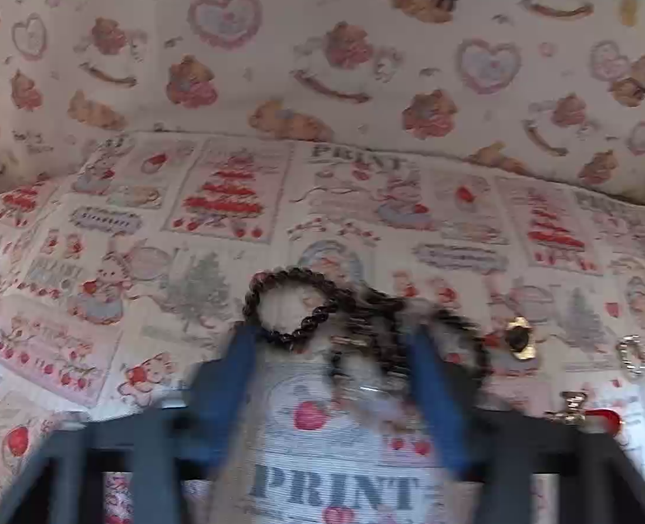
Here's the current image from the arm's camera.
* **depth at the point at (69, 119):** 18.7 cm
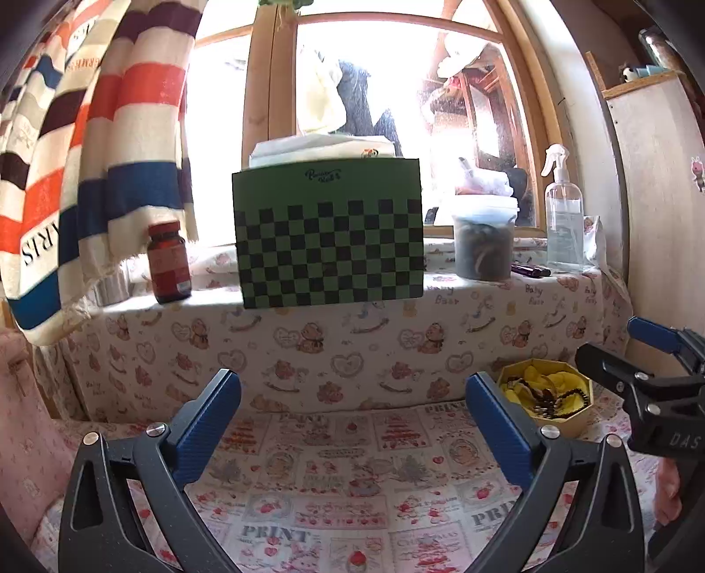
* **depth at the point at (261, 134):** 38.0 cm
